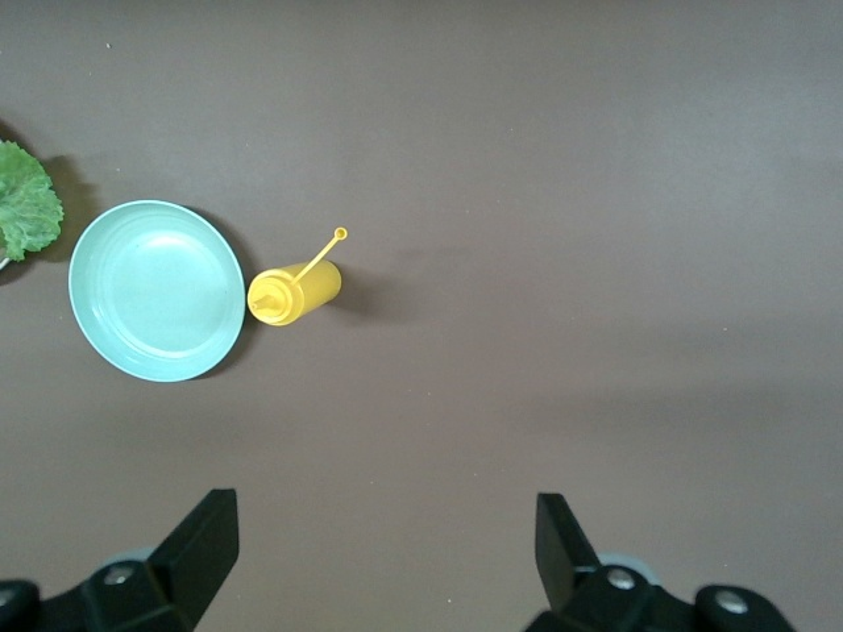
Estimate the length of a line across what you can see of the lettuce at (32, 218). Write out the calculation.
Real size ≈ 10.1 cm
Opposite edges: (32, 156), (32, 252)
Size in the image = 252 - 156 = 96 px
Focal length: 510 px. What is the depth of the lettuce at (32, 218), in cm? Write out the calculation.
Distance = focal length × real size / size in the image = 510 × 10.1 / 96 = 53.7 cm
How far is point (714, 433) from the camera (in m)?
0.560
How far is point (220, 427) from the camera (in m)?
0.599
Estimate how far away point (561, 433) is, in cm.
57.1
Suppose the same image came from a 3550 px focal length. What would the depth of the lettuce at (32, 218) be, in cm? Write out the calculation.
Distance = focal length × real size / size in the image = 3550 × 10.1 / 96 = 373.5 cm
